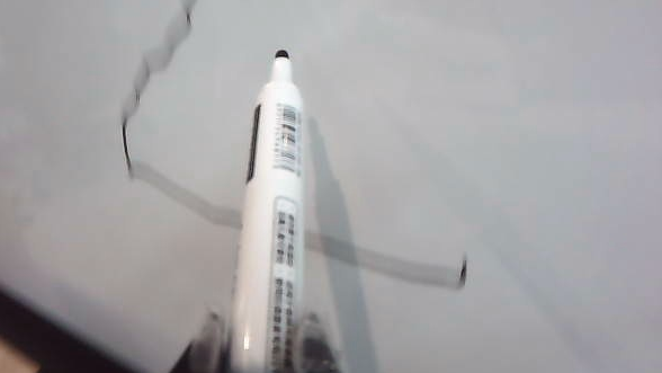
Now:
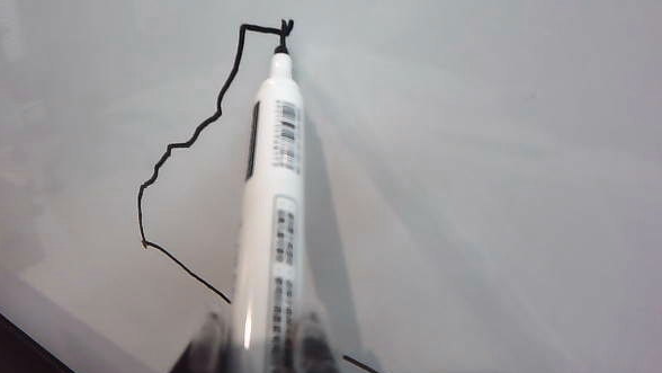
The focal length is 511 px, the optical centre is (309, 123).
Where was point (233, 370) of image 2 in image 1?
on the gripper
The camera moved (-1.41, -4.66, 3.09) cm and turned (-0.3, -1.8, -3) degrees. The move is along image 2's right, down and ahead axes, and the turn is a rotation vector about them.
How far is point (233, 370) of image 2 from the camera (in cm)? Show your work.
Same point in image 1: it moves with the camera, so can't triangulate
Depth ≈ 8.7 cm
